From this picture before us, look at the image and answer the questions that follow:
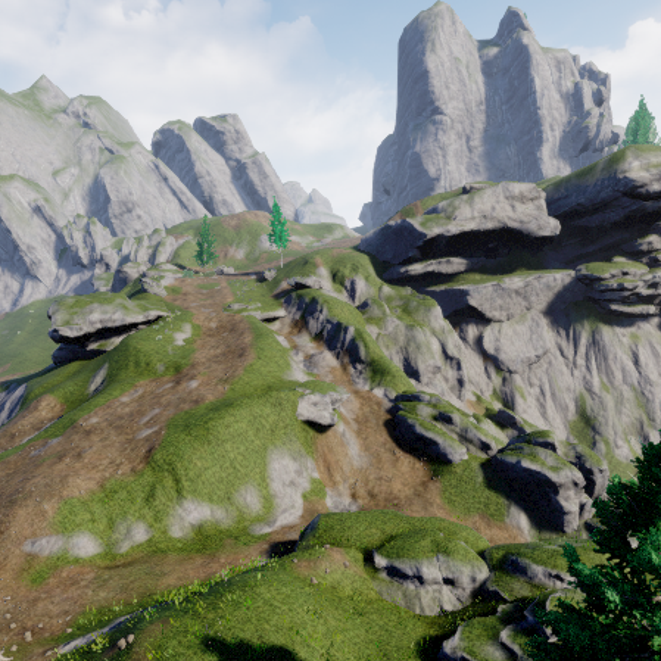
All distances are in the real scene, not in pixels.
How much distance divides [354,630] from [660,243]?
71950mm

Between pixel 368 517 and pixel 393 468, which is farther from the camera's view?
pixel 393 468

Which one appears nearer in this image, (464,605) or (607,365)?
(464,605)

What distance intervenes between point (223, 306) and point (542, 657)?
53.2 m

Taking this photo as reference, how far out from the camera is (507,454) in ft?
117

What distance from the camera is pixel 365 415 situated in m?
42.1

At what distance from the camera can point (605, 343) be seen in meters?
69.5

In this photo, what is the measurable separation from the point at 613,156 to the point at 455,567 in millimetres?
69072

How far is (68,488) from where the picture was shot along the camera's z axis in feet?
89.1

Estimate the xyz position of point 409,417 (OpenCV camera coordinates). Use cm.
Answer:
(645, 736, 3968)

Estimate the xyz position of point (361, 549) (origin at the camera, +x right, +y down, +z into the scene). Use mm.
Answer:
(1515, 11225, 23462)

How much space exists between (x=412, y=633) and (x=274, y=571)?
251 inches

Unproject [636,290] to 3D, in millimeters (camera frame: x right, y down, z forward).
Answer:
(40759, -4966, 68793)

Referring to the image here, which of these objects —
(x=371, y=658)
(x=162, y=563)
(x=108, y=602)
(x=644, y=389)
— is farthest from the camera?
(x=644, y=389)

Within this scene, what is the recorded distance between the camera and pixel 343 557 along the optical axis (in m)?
22.5

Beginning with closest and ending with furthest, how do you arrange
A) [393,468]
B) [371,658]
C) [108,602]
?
[371,658], [108,602], [393,468]

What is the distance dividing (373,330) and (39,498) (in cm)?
4303

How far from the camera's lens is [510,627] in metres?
17.9

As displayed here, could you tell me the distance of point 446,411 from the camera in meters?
39.7

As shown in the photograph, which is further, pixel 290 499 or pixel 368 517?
pixel 290 499

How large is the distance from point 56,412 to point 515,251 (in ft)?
216

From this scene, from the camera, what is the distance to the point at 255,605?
1732cm

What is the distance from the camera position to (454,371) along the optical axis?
58824mm
